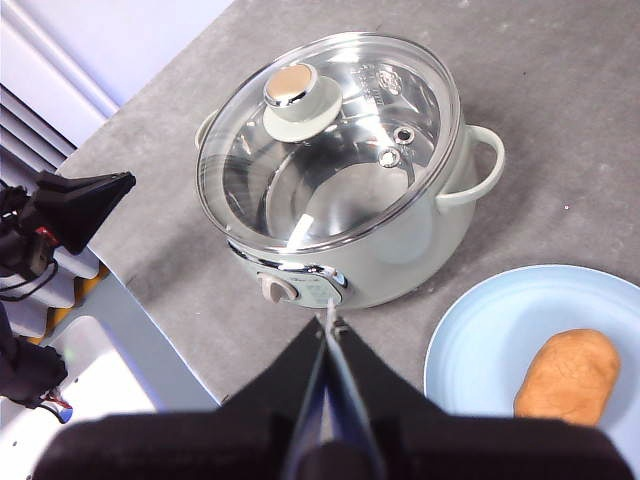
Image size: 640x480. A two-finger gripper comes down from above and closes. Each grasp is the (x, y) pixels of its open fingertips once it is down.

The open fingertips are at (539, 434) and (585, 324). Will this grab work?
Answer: Yes

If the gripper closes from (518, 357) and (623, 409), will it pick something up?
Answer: Yes

